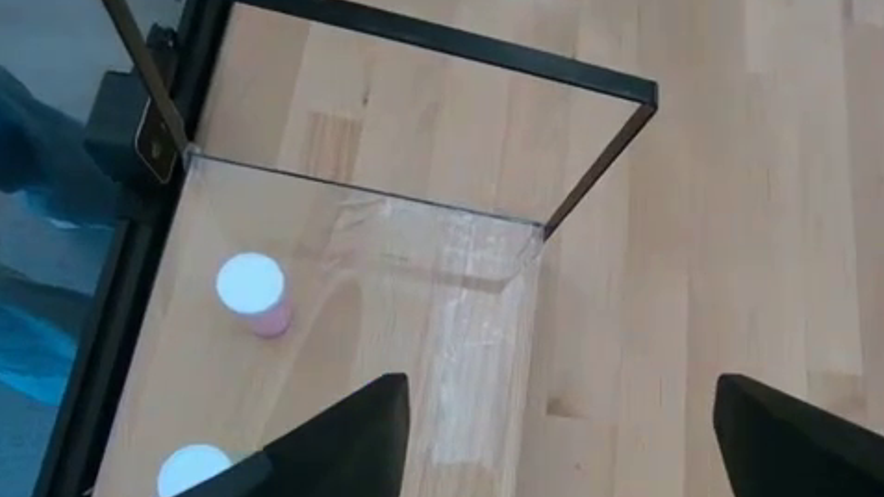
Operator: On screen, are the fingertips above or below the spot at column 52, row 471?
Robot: Above.
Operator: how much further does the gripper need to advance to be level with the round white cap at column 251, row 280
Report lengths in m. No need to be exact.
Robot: Around 0.14 metres.
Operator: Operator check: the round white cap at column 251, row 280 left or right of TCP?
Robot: Left.
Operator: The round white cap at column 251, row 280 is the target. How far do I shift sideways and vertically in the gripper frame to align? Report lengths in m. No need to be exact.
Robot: Left 0.11 metres, down 0.02 metres.
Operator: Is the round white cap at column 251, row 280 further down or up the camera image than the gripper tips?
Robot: Up.
